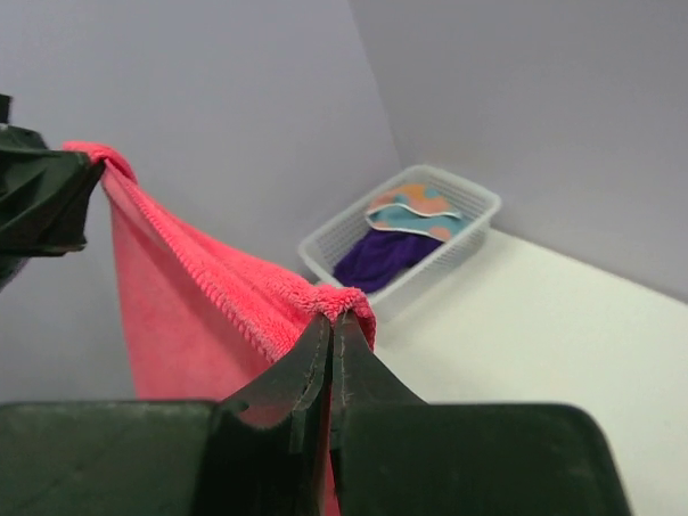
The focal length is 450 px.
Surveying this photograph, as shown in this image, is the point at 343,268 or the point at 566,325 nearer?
the point at 566,325

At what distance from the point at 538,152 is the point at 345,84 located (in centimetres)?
39.8

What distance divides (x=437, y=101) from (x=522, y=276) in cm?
35.3

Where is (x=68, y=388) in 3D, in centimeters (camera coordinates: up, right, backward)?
(-22.7, -47.6, -77.6)

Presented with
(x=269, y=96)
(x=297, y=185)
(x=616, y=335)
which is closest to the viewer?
(x=616, y=335)

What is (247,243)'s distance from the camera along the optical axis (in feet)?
2.919

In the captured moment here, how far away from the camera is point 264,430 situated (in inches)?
1.63

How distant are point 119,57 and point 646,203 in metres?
0.779

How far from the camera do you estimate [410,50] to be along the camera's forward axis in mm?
792

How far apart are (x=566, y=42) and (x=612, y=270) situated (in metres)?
0.385

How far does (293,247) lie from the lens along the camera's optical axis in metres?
0.959

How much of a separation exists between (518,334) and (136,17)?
752 millimetres

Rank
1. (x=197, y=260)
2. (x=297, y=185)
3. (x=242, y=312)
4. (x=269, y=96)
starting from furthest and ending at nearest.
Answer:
(x=297, y=185), (x=269, y=96), (x=197, y=260), (x=242, y=312)

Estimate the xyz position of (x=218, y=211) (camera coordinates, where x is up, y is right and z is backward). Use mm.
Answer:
(85, -230, -827)

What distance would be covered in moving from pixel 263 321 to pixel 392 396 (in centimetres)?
9.4

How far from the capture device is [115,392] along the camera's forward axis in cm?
83.0

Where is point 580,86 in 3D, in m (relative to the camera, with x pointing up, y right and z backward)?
(0.227, 0.312, -0.585)

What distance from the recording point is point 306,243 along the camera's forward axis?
36.63 inches

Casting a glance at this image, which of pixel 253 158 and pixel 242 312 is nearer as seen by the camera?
pixel 242 312

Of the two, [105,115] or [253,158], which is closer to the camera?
[105,115]

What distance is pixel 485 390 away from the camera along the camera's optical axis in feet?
2.214

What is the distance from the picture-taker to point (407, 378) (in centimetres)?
73.6

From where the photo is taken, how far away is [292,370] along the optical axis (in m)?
0.093
